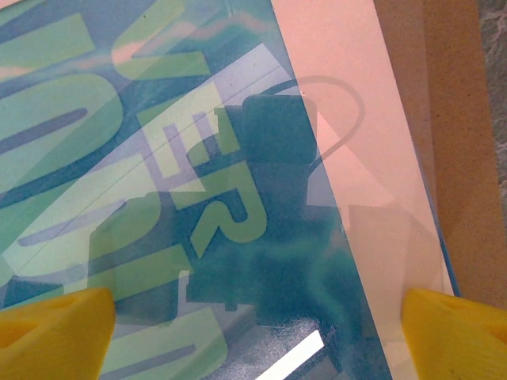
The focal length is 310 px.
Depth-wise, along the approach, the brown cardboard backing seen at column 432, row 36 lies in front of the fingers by 2.4 cm.
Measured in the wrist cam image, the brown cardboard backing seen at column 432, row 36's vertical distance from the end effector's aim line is 7.3 cm up.
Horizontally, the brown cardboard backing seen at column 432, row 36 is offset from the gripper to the right.
